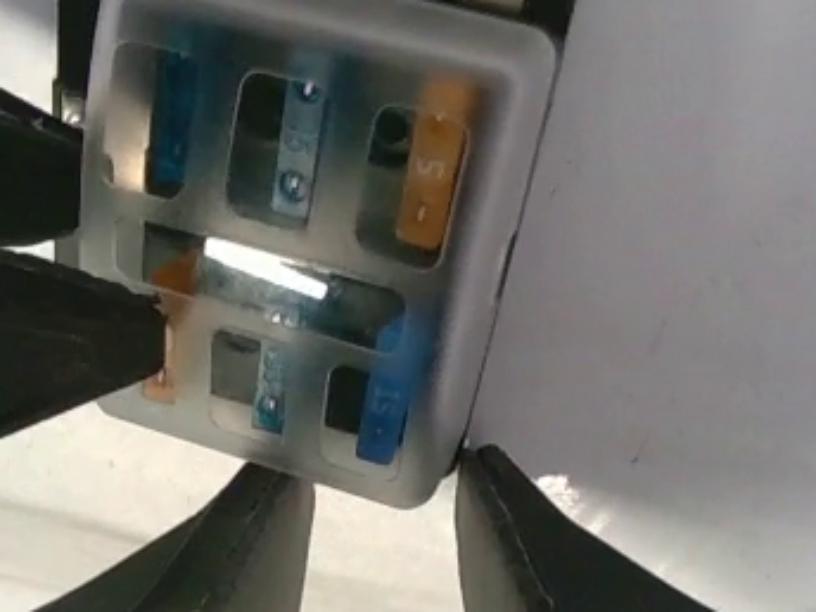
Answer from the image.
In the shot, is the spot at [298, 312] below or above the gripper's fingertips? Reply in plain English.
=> In the shot, the spot at [298, 312] is above the gripper's fingertips.
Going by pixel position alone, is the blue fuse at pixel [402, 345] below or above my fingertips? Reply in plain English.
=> The blue fuse at pixel [402, 345] appears above the fingertips in the picture.
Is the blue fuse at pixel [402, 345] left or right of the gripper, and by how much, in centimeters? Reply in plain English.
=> The left/right gap between the gripper fingers and the blue fuse at pixel [402, 345] measures 0.6cm right.
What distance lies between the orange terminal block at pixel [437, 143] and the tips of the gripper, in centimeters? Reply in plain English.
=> The Euclidean distance from the gripper fingertips to the orange terminal block at pixel [437, 143] is 6.2cm.
